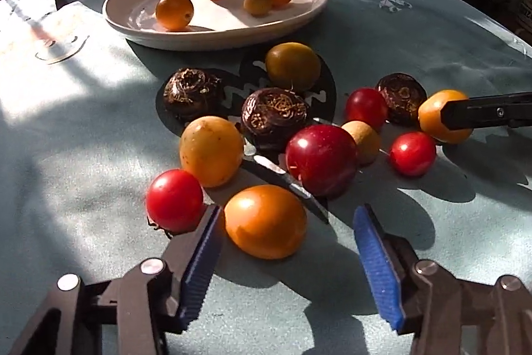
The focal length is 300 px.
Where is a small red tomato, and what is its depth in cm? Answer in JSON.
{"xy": [173, 196], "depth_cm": 13.6}
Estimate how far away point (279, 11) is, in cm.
31.5
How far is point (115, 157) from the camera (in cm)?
17.3
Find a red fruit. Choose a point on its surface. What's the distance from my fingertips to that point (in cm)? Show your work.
Where the fingertips would meet: pixel (288, 211), depth ≈ 13.1 cm
Red fruit: pixel (322, 152), depth ≈ 15.0 cm
Forward = object depth - fingertip depth = 15.0 - 13.1 = 1.9 cm
Right of the fingertips ≈ 1.7 cm
Down from the fingertips ≈ -2.5 cm
Total distance = sqrt(forward^2 + right^2 + down^2) = sqrt(1.9^2 + 1.7^2 + (-2.5)^2) = 3.6 cm
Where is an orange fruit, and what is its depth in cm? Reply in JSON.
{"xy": [265, 220], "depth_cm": 12.5}
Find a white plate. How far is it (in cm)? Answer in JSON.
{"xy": [136, 3], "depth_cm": 31.0}
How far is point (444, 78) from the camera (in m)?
0.260
